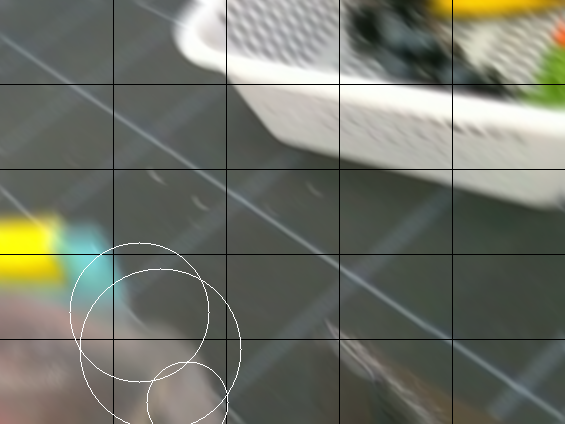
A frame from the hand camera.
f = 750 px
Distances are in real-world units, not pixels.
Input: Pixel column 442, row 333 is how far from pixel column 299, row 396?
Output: About 83 mm.
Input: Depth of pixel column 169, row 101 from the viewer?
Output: About 589 mm.
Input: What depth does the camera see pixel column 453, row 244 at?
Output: About 451 mm.
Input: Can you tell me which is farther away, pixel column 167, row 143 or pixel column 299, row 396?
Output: Pixel column 167, row 143.
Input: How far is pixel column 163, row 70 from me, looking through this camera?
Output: About 618 mm.
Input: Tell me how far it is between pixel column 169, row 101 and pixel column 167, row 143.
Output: About 48 mm.
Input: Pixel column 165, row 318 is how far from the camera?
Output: About 453 mm.
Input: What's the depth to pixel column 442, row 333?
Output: About 414 mm.
